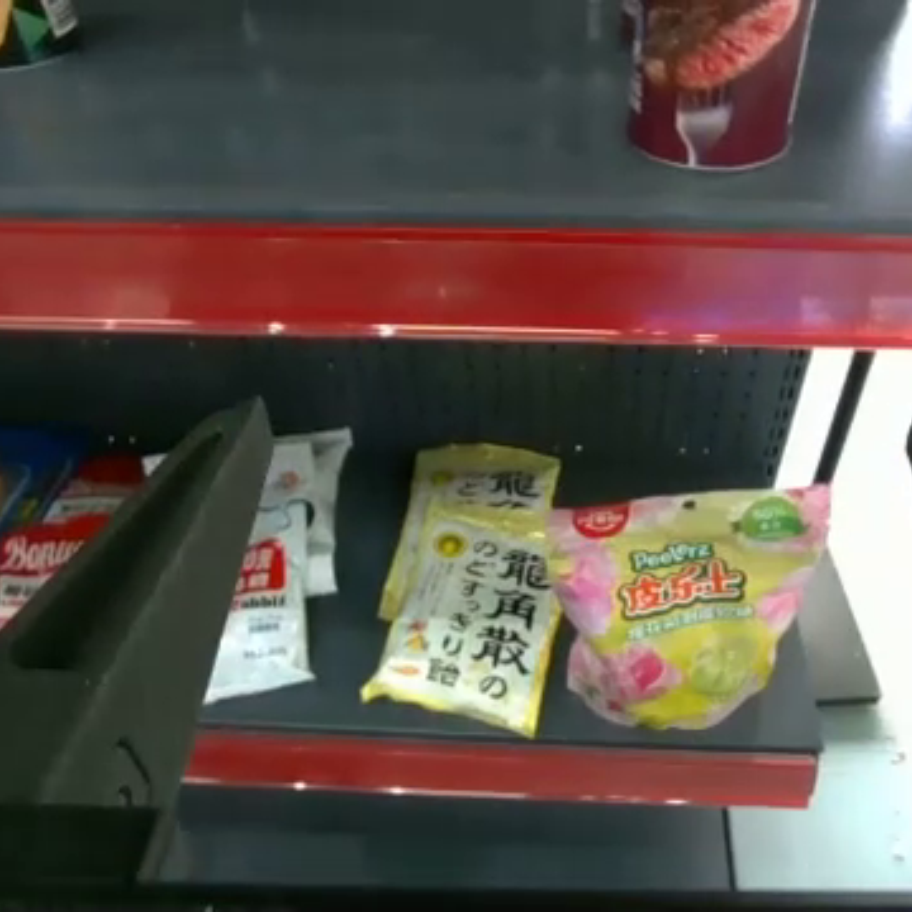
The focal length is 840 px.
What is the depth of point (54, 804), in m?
0.067
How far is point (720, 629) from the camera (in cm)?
54.8
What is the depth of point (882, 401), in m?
1.506
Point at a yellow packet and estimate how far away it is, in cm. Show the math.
Location: (477, 624)
Opposite edges: (406, 598), (552, 630)
Span in pixels = √((552 − 406)² + (630 − 598)²) = 149 px
Physical span ≈ 11.6 cm
Distance from the camera = focal length × physical span / span in pixels = 840 × 11.6 / 149 = 65.4 cm
